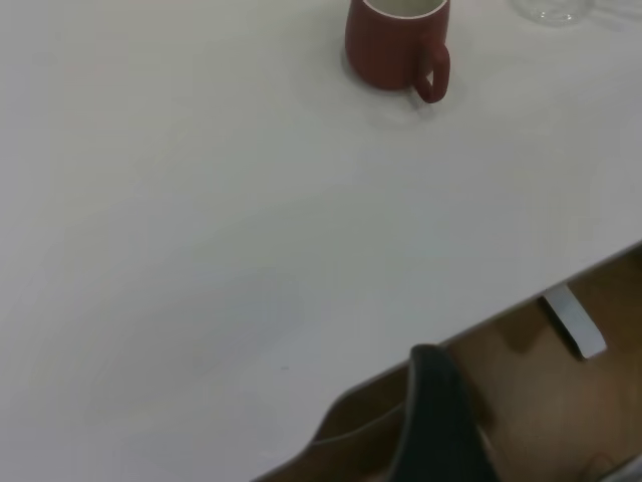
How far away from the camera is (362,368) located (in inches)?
18.34

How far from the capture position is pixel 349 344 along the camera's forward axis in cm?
47.3

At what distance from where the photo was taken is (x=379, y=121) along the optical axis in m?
0.57

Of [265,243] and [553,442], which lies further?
[553,442]

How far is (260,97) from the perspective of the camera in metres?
0.58

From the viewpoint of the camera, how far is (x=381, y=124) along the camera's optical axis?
0.57 meters

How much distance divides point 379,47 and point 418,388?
475 mm

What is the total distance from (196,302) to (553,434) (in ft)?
2.95

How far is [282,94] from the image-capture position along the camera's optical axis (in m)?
0.58

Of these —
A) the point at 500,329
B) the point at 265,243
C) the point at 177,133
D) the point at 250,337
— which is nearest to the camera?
the point at 250,337

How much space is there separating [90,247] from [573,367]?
0.99 meters

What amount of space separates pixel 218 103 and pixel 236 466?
0.32 m

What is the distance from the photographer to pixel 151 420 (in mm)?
445

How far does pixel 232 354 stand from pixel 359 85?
0.28m

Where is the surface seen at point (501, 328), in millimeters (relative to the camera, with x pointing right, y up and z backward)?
(317, -148, -1130)

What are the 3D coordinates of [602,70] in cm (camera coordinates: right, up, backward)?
(26.8, 17.3, -60.5)

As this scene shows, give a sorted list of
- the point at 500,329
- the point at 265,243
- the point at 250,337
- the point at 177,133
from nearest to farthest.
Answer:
the point at 250,337 → the point at 265,243 → the point at 177,133 → the point at 500,329

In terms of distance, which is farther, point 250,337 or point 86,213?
point 86,213

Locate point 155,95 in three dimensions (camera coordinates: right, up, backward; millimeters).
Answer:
(-160, 142, -575)

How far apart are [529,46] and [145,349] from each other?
1.515 ft

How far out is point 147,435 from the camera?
1.446 feet

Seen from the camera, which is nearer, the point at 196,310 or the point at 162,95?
the point at 196,310

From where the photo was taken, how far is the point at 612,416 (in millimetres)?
1156
